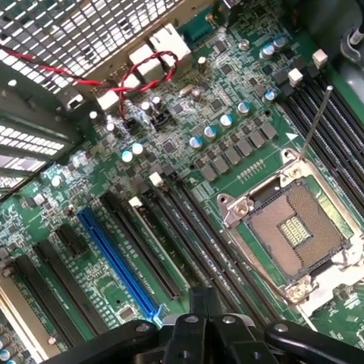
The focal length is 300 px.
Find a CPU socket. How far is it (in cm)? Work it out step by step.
Position in the image: (295, 232)
Opposite edges: (261, 183), (335, 289)
Size in pixels = √((335 − 261)² + (289 − 183)²) = 129 px
Physical size ≈ 8.7 cm
Depth = focal length × physical size ÷ size in pixels = 300 × 8.7 ÷ 129 = 20.2 cm
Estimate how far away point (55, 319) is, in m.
0.213
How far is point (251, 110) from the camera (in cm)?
21.6
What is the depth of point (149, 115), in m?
0.220
